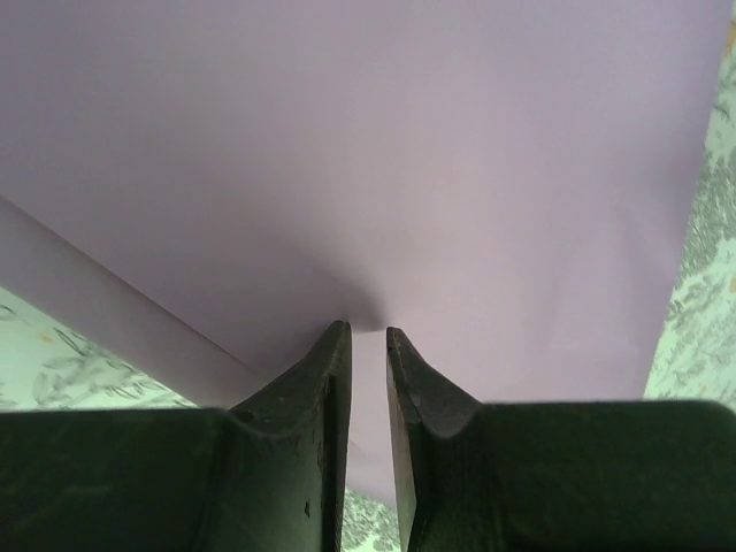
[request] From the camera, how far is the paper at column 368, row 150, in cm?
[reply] 14.5cm
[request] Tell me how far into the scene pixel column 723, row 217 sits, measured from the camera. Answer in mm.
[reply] 300mm
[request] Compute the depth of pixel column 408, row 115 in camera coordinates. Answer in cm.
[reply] 14.9cm
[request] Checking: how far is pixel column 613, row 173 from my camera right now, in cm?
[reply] 21.9cm
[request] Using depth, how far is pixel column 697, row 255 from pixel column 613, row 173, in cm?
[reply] 13.4cm
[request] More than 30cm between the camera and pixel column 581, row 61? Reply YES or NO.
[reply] NO
